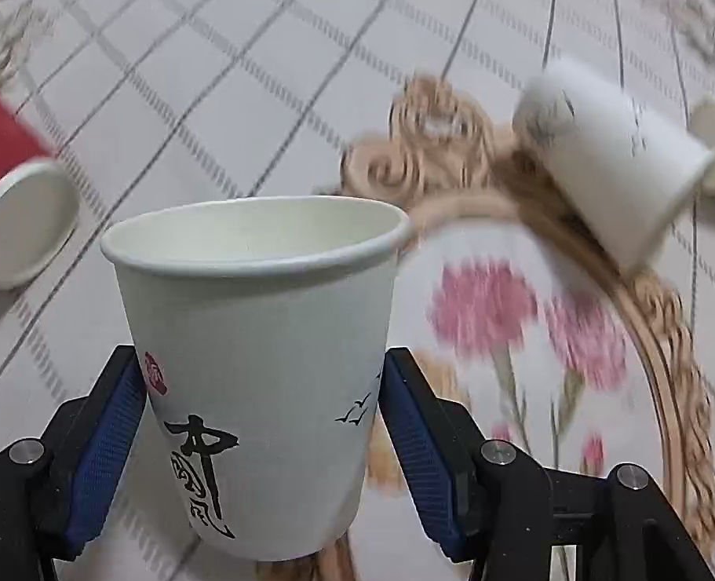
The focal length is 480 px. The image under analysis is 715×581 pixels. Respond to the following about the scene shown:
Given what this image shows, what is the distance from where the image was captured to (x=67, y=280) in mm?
192

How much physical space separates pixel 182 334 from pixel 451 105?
21.5 centimetres

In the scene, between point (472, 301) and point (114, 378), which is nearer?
point (114, 378)

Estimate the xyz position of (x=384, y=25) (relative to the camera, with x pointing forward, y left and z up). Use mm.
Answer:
(273, -23, 165)

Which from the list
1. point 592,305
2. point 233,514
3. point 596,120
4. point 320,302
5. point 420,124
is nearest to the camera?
point 320,302

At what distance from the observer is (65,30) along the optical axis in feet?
0.869

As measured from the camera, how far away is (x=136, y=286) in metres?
0.083

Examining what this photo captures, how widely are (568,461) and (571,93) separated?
0.154 meters

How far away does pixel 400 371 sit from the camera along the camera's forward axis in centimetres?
10.6

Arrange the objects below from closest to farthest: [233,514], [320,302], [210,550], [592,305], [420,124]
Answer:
[320,302], [233,514], [210,550], [592,305], [420,124]

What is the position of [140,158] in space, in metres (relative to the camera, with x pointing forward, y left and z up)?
(0.221, 0.109, 0.066)

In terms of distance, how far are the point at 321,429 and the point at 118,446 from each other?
0.041 m

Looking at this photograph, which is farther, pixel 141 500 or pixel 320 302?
pixel 141 500

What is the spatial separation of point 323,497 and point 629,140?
173 millimetres

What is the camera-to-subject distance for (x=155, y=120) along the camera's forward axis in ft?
0.759

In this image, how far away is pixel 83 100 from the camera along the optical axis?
0.236 metres

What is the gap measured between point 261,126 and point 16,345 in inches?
6.41

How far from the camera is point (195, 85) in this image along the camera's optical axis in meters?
0.243

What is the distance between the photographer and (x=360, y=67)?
0.838 feet

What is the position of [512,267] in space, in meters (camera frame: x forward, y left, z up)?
(0.211, -0.071, 0.009)

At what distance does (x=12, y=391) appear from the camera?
169 millimetres

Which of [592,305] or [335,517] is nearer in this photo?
[335,517]

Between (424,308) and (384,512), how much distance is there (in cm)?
8.3
